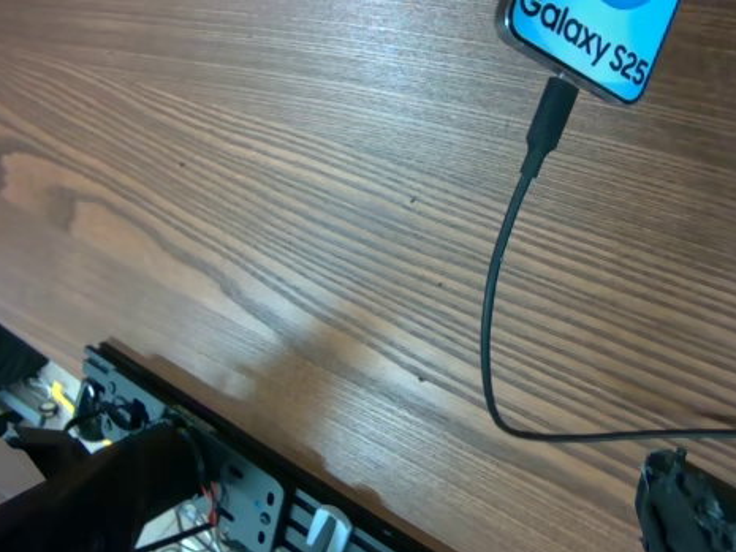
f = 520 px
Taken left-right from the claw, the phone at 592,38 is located 2.6 in to the right.
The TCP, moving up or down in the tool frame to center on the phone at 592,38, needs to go 2.9 in up.
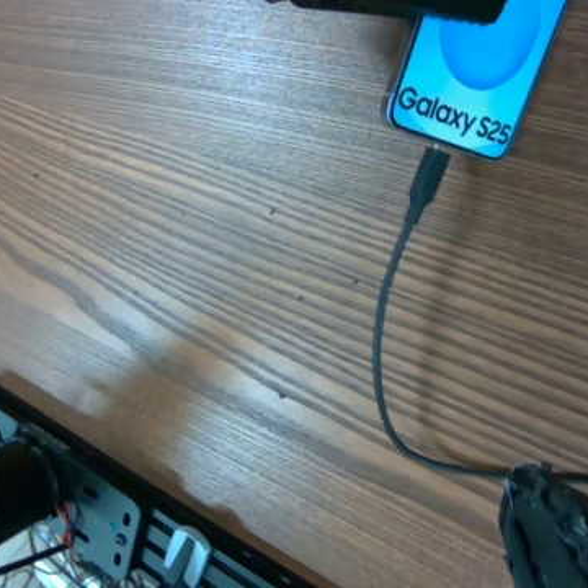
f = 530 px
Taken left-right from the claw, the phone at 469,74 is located 3.7 in to the right.
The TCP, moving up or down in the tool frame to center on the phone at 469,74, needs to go 2.5 in up.
